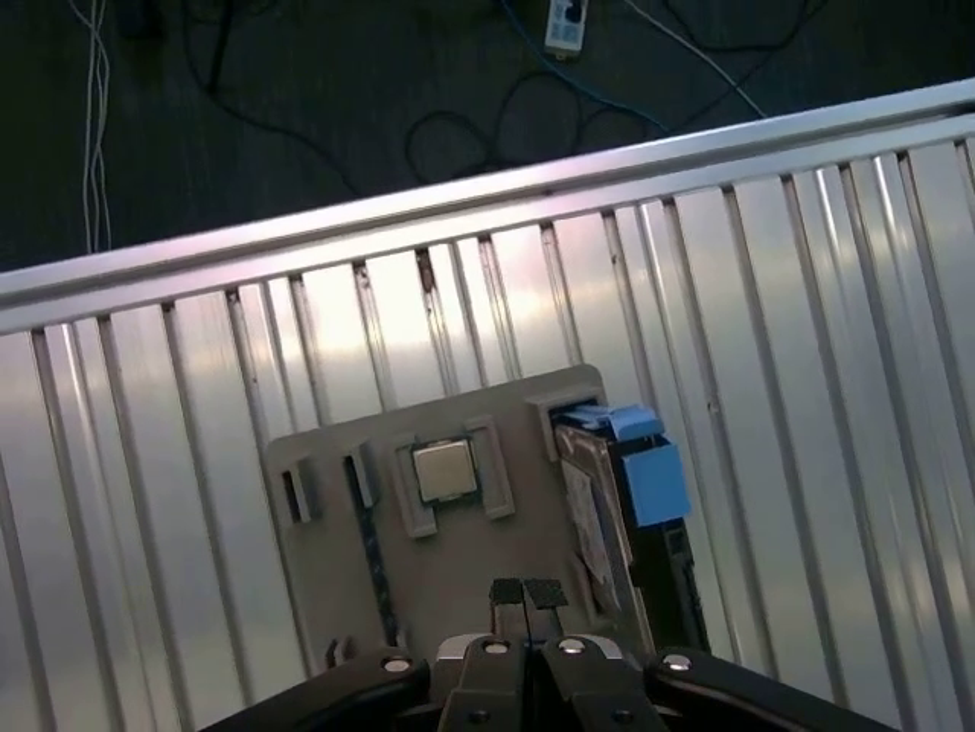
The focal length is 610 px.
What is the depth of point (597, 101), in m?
1.240
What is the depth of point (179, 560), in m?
0.365
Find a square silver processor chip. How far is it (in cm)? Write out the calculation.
Pixel: (445, 465)
Edges: (439, 442), (451, 498)
Size in pixels = √((451 - 439)² + (498 - 442)²) = 57 px
True size ≈ 3.3 cm
Depth = focal length × true size / size in pixels = 610 × 3.3 / 57 = 35.3 cm
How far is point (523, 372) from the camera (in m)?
0.375
